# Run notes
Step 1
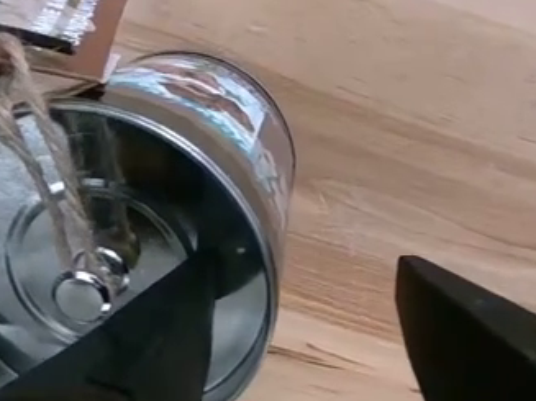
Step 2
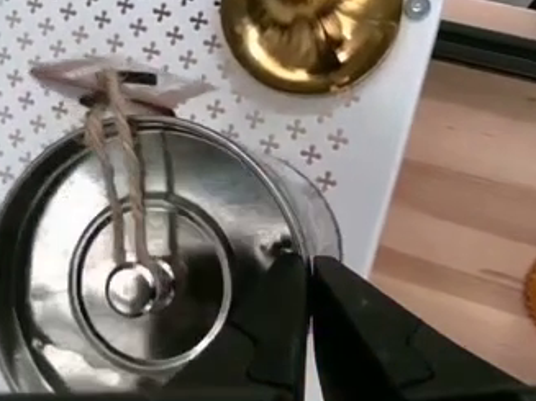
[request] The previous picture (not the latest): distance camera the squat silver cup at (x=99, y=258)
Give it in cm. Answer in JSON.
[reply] {"result_cm": 10.2}
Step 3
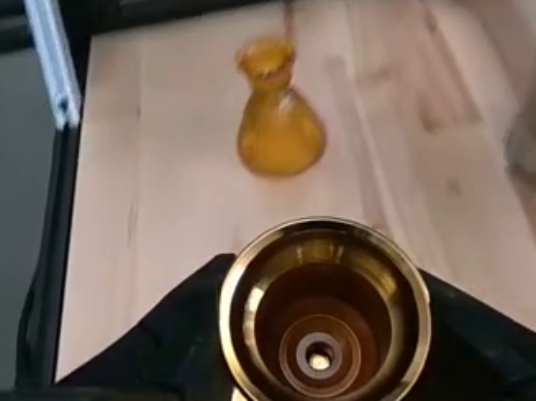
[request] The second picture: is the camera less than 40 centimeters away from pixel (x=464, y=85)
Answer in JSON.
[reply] {"result": true}
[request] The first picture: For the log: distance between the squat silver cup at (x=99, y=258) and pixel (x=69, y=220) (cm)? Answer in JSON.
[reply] {"result_cm": 1.0}
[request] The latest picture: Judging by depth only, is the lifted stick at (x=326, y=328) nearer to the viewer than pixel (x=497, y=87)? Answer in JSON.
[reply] {"result": true}
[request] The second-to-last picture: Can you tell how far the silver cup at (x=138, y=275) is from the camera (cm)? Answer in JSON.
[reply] {"result_cm": 11.8}
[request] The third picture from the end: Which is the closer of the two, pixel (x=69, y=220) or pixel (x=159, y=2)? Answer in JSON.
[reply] {"result": "pixel (x=69, y=220)"}
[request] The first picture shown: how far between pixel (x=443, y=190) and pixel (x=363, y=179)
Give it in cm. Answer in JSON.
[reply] {"result_cm": 2.9}
